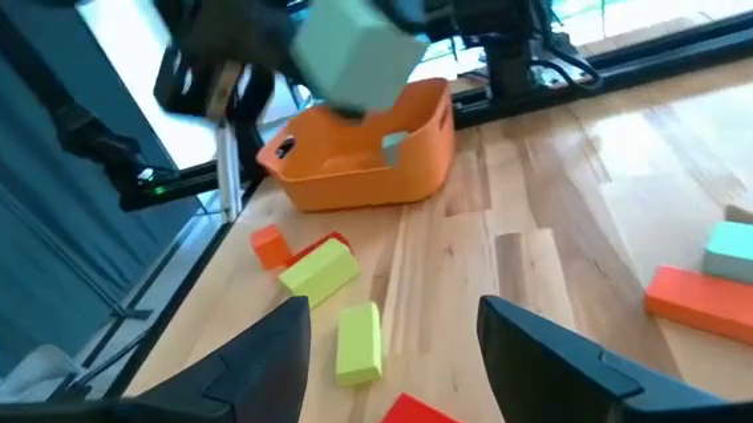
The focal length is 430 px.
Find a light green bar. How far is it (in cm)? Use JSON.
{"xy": [357, 341], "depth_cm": 30.0}
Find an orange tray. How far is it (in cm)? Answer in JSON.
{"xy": [364, 158], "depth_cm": 54.7}
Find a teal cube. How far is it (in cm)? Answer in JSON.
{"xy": [353, 53], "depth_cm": 13.1}
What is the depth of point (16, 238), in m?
1.764
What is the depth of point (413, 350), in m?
0.296
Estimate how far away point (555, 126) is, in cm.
46.1
